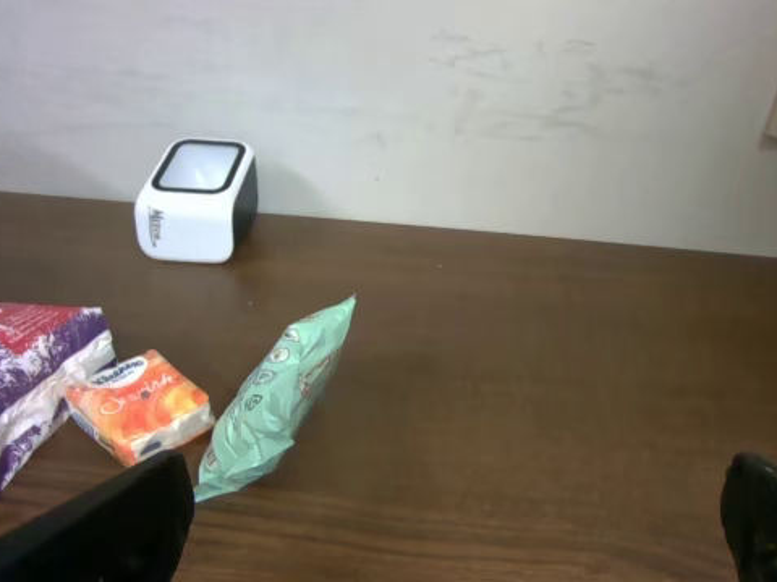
Is the gap between the fingertips and the green packet @ (258, 422) smaller than 80 mm?
[1] Yes
[2] No
Answer: 2
How far off are the gripper fingertips from the small orange tissue pack @ (140, 409)?
[1] 270 mm
[2] 412 mm
[3] 628 mm
[4] 957 mm
Answer: 1
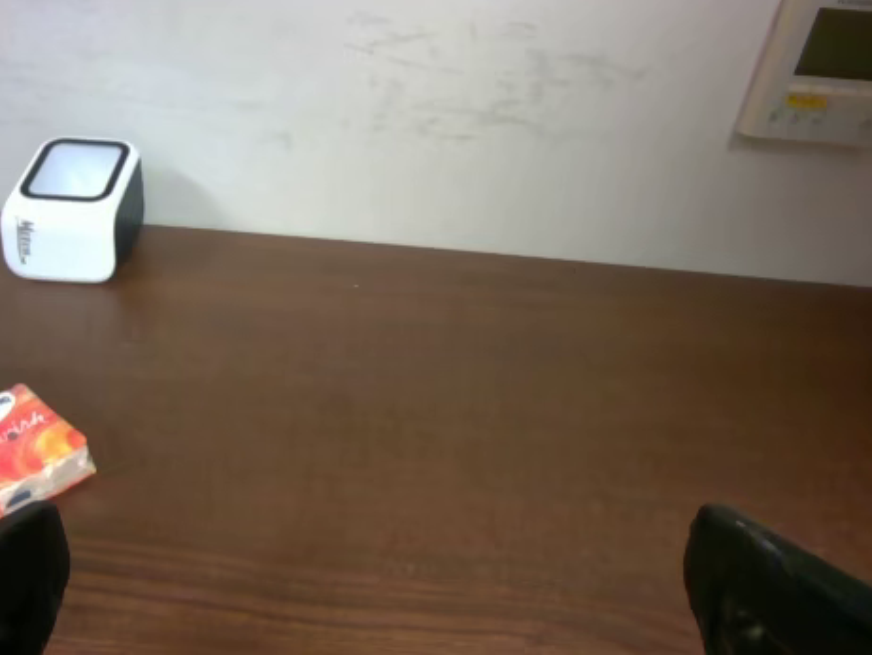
Is the gap between the fingertips and the small orange tissue pack @ (6, 453) smaller than 600 mm?
[1] Yes
[2] No
Answer: 1
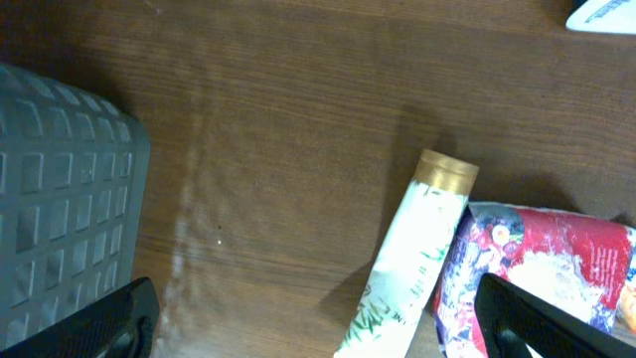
Is the gap between the fingertips and the grey basket @ (74, 144) smaller than 400 mm?
[1] No
[2] Yes
Answer: 2
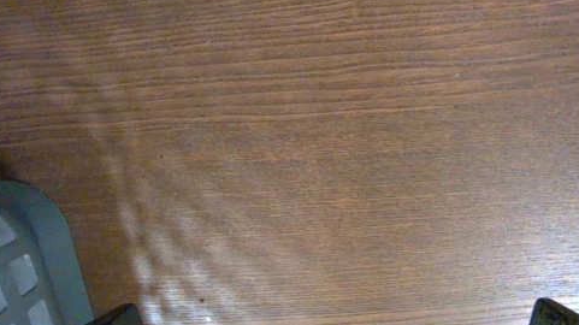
Is the gap between the fingertips and the grey basket @ (21, 302) smaller than 100 mm?
[1] Yes
[2] No
Answer: 2
